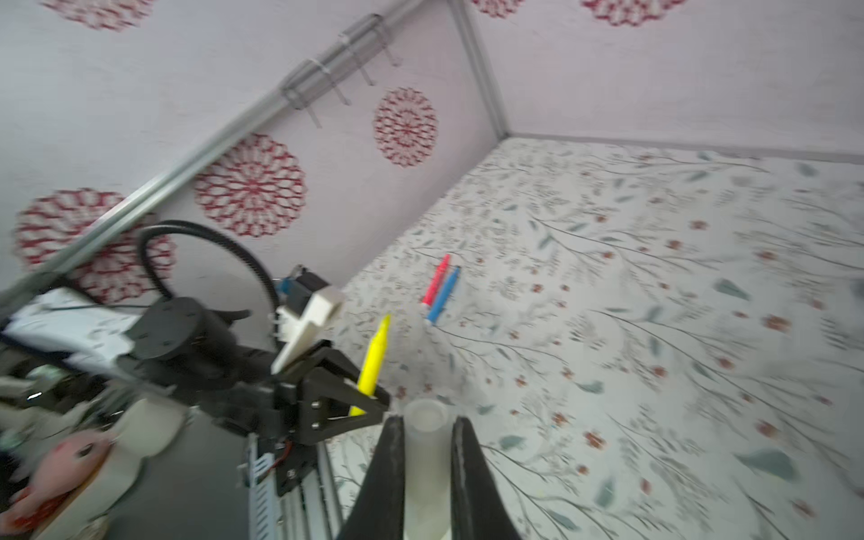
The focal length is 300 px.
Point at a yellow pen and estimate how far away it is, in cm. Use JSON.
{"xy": [367, 383], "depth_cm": 28.6}
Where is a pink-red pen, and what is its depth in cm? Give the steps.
Position in the image: (445, 263)
Edge pixels: (425, 304), (449, 254)
Size in the image = √((449 − 425)² + (304 − 254)²) = 55 px
Physical size ≈ 10.9 cm
Distance from the camera = focal length × physical size ÷ size in the image = 300 × 10.9 ÷ 55 = 59.5 cm
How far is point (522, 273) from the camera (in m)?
0.482
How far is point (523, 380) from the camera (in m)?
0.372
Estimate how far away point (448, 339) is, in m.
0.469
